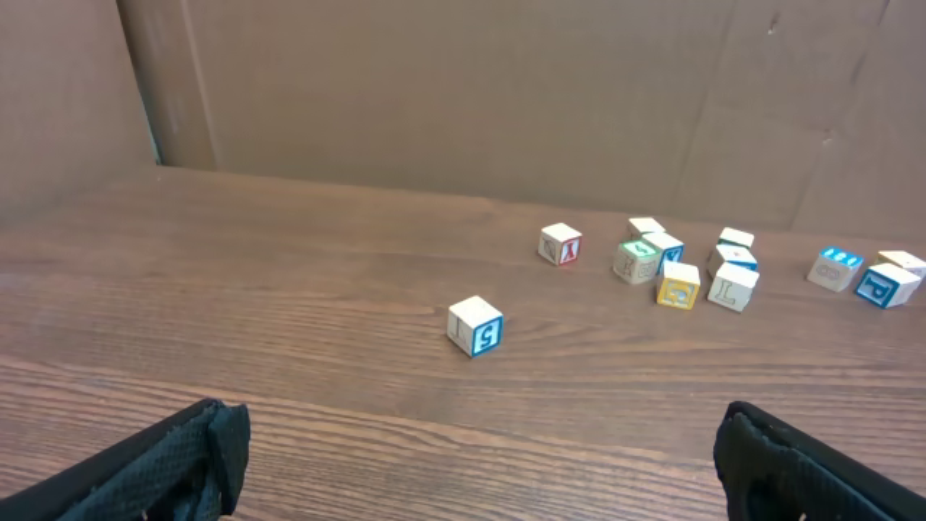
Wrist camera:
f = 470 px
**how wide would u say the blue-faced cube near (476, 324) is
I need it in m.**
0.046 metres

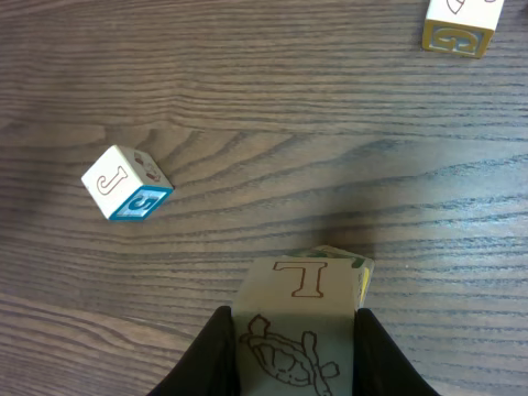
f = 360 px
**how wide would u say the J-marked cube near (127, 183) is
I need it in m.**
0.041 metres

